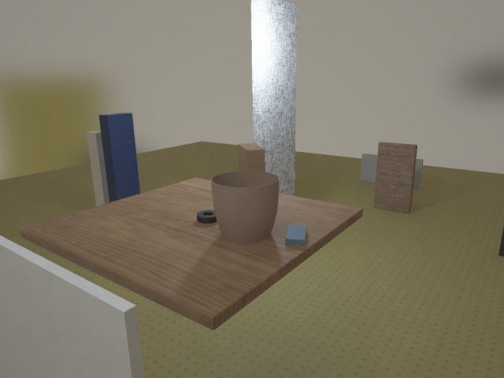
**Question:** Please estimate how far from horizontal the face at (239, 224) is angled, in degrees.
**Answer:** 80

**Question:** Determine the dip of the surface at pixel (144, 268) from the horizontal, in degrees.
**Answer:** 0

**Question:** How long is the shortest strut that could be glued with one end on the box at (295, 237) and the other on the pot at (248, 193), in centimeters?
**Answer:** 4

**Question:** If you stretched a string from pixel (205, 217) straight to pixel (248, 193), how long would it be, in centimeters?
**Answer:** 25

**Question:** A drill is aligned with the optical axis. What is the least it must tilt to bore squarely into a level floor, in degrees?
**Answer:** 74

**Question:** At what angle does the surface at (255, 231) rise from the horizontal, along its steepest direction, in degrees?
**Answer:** 75

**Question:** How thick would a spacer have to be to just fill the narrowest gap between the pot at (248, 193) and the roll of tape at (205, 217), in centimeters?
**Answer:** 6

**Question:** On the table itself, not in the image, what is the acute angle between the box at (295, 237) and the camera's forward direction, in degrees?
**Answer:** 11

